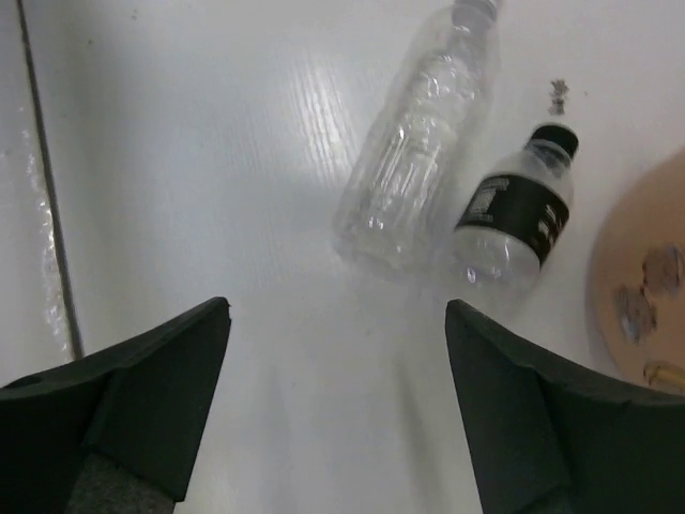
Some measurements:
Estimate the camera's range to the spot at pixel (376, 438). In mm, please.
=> roughly 282 mm
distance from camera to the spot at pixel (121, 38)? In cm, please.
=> roughly 31.8 cm
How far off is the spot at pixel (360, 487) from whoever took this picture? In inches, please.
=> roughly 10.9 in
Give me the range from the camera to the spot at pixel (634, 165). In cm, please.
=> roughly 31.3 cm
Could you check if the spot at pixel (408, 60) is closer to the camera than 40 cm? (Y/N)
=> Y
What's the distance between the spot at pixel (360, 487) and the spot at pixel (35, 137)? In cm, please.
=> roughly 33.8 cm
